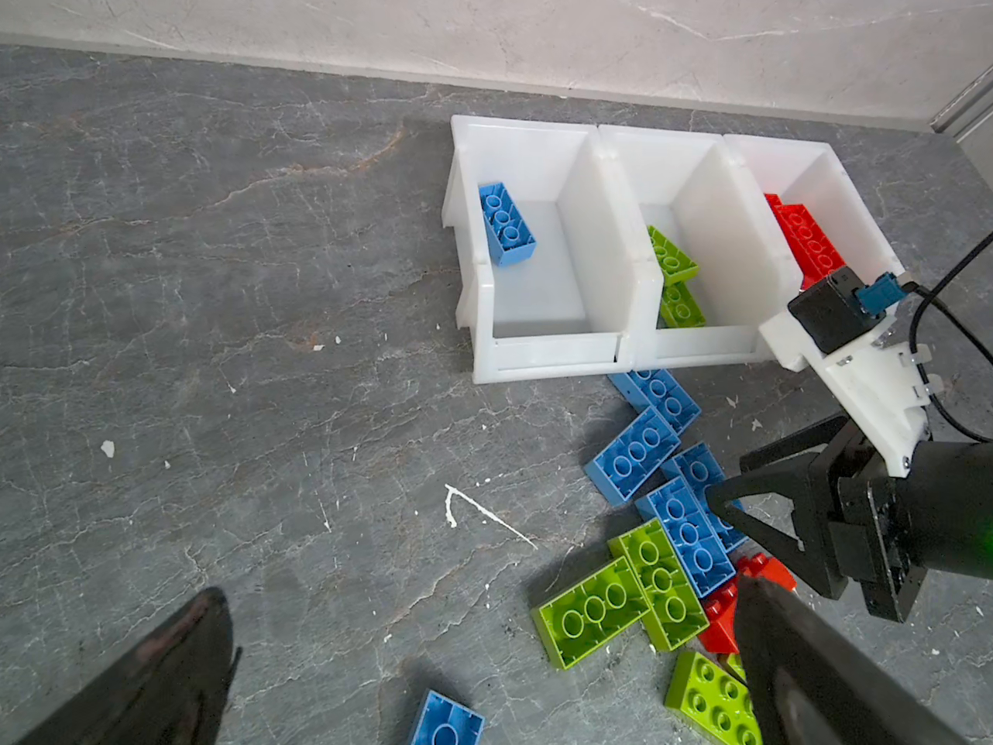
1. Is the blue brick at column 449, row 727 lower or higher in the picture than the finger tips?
In the picture, the blue brick at column 449, row 727 appears lower than the finger tips.
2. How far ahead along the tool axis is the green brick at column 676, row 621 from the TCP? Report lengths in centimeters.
The green brick at column 676, row 621: 14.3 centimeters.
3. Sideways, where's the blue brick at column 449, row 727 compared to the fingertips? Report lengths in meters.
Best guess: 0.020 meters to the left.
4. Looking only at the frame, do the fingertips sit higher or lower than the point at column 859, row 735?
In the frame, the fingertips appear higher than the point at column 859, row 735.
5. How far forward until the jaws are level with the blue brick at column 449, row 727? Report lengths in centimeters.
It's 9.0 centimeters.
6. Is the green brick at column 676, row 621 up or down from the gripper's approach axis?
It's down in the gripper's frame.
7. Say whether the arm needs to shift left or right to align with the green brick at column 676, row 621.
Right!
